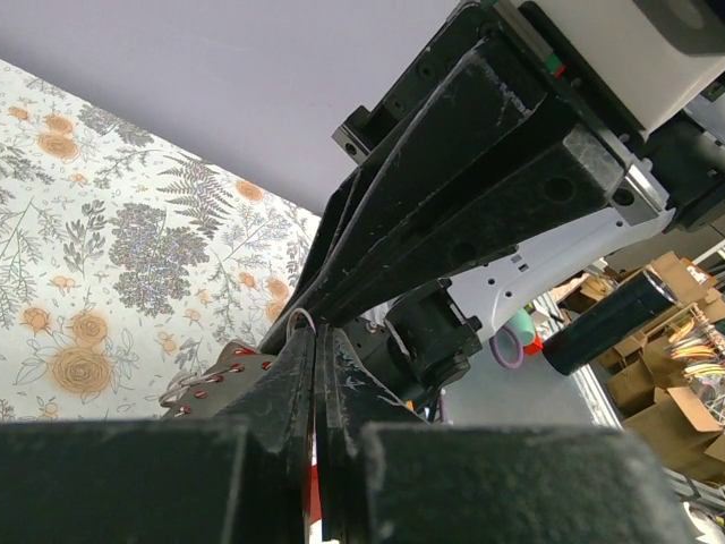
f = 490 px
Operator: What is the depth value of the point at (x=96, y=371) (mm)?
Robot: 365mm
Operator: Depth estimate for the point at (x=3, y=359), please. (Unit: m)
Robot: 0.328m
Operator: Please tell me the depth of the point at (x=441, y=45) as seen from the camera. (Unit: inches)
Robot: 5.4in
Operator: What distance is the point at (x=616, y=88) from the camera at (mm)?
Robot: 130mm
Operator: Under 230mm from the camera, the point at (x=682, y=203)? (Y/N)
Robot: N
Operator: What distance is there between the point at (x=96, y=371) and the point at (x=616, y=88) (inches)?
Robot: 15.0in
